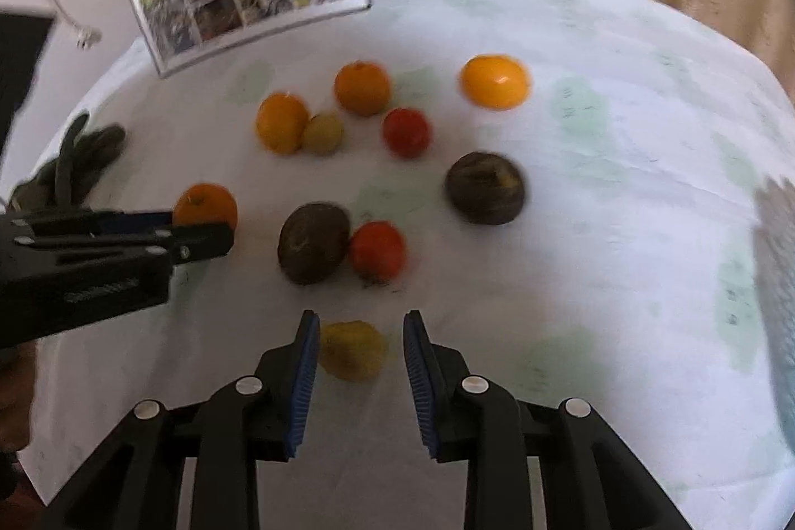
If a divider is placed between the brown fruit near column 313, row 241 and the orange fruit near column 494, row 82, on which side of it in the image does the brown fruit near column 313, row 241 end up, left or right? left
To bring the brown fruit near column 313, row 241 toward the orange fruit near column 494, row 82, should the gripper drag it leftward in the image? no
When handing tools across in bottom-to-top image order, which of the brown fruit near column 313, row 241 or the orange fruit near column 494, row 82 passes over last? the orange fruit
